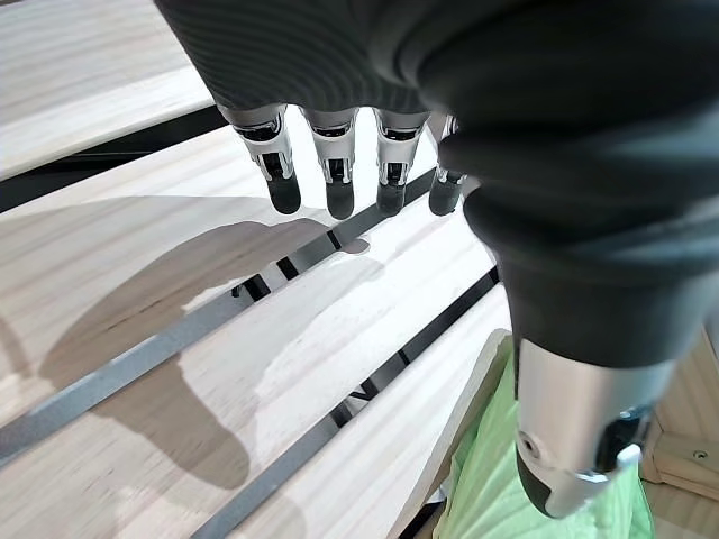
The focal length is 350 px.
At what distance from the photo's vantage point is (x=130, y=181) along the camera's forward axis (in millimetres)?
167

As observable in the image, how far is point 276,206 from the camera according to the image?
7.12 inches

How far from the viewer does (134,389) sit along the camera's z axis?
0.14m

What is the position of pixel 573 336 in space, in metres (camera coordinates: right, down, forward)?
(0.035, 0.008, 0.060)

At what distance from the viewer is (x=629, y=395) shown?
0.06 m

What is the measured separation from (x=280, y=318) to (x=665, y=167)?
16.4cm

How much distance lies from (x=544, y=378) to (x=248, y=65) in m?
0.09

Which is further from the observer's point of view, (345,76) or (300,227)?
(300,227)

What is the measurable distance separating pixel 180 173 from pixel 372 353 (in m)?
0.14

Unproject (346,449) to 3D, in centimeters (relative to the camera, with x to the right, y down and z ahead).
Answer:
(-1.2, 8.7, 19.2)

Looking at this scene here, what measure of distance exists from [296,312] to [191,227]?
6.6 cm

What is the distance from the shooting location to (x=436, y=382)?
0.22 meters

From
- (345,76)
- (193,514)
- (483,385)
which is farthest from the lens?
(483,385)

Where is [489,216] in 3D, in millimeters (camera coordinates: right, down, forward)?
(21, -13, 61)

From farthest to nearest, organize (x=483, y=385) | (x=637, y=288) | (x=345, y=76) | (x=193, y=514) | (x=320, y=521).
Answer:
(x=483, y=385) > (x=320, y=521) > (x=193, y=514) > (x=345, y=76) > (x=637, y=288)

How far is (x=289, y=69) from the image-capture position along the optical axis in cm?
7.4

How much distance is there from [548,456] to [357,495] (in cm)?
14.5

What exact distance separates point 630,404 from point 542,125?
51 millimetres

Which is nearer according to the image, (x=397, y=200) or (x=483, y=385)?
(x=397, y=200)

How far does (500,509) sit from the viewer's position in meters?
0.19

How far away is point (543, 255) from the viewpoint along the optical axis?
0.06m

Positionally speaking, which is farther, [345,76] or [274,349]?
[274,349]

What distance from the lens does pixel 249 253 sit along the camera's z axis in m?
0.18
